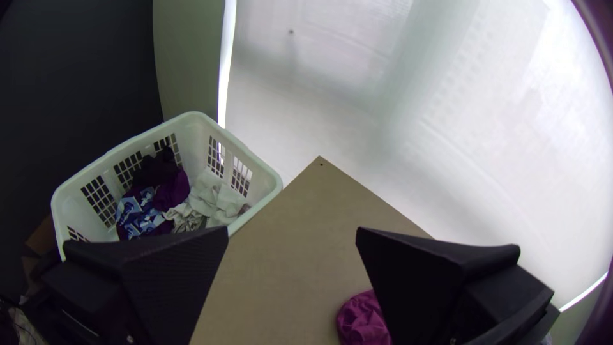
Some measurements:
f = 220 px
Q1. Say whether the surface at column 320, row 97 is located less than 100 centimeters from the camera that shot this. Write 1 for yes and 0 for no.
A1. 1

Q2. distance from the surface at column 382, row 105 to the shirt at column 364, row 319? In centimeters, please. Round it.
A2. 45 centimeters.

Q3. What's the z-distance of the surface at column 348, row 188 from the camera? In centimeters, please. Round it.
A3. 55 centimeters.

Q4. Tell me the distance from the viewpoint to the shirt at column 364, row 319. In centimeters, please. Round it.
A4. 32 centimeters.

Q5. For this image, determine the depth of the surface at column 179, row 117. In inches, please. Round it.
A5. 24 inches.

